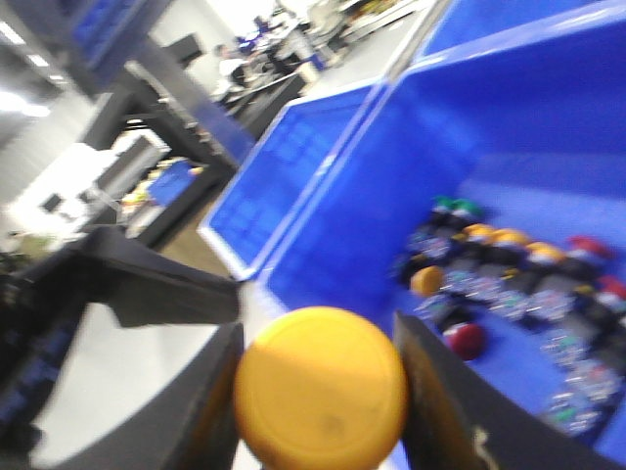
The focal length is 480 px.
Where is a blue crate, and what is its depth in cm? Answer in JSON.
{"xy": [288, 164], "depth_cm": 101.3}
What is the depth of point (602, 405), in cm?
32.9
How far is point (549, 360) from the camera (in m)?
0.407
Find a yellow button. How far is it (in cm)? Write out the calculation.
Pixel: (320, 381)
Edges: (235, 388), (406, 388)
Apparent size = 406 − 235 = 171 px
Physical size ≈ 3.5 cm
Depth = focal length × physical size / apparent size = 480 × 3.5 / 171 = 9.8 cm
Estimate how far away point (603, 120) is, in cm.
43.1
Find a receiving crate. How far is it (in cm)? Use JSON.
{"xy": [507, 119], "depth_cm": 52.7}
